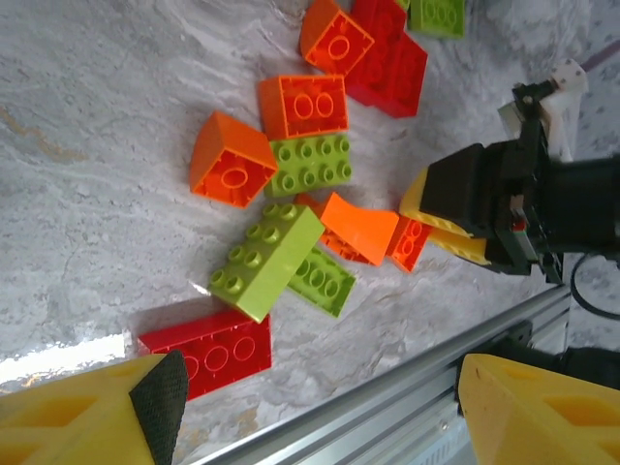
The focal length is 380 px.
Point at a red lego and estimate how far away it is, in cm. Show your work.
Location: (208, 354)
Opposite edges: (201, 317), (221, 386)
Apparent size = √((221 − 201)² + (386 − 317)²) = 72 px
Real size ≈ 3.6 cm
Distance = focal length × real size ÷ apparent size = 380 × 3.6 ÷ 72 = 19.0 cm
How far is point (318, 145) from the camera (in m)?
0.227
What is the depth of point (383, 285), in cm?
30.8
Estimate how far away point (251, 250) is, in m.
0.201
